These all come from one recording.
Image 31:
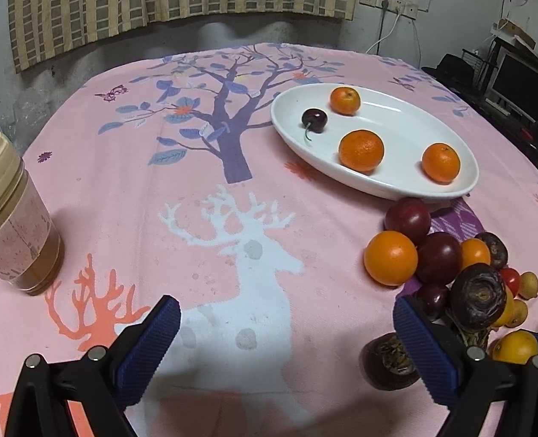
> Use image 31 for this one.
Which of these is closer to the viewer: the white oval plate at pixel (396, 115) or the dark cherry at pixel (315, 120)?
The dark cherry is the nearer one.
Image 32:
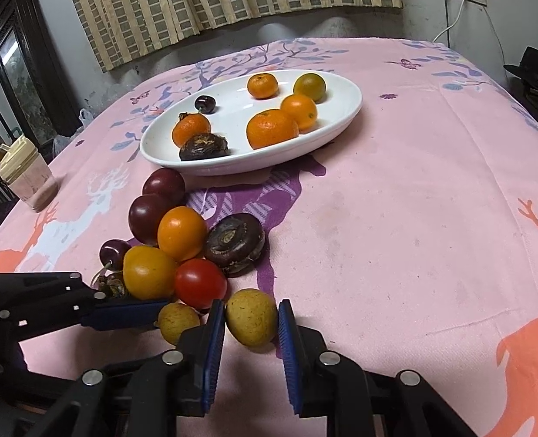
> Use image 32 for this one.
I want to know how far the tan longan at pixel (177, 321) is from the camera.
Looks like 12.9 centimeters.
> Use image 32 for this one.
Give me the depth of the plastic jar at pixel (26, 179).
Roughly 29.0 centimeters.
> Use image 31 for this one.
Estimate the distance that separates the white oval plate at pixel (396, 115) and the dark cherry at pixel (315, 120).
The distance is about 15.8 centimeters.
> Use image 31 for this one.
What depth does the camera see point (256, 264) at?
The depth is 18.1 centimeters.
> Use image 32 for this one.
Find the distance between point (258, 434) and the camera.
9.5 centimeters, roughly.
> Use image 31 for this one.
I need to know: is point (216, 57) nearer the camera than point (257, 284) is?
nope
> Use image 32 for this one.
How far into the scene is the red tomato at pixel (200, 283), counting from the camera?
It's about 14.1 centimeters away.
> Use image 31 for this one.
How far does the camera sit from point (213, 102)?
34.7 centimeters, roughly.
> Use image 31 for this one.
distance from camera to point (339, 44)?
Its depth is about 96.9 centimeters.
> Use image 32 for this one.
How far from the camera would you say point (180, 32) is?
About 80.7 centimeters from the camera.
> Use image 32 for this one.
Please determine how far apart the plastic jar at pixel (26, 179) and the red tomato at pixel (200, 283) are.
Estimated: 38.7 centimeters.
